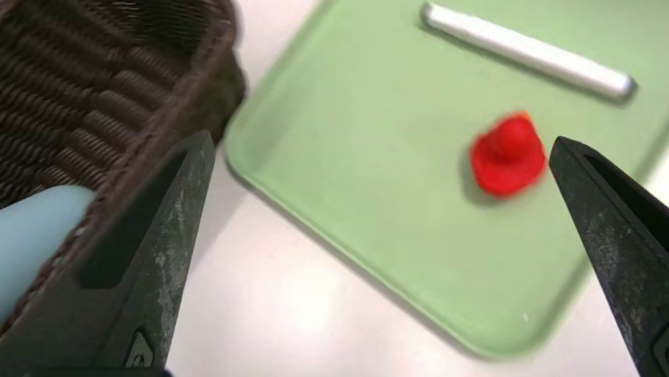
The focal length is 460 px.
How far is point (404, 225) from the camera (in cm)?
30.7
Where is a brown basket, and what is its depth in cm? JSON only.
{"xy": [93, 71], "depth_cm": 39.5}
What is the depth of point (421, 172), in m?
0.31
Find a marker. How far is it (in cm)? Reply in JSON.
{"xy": [562, 64], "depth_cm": 29.3}
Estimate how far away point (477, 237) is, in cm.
29.1
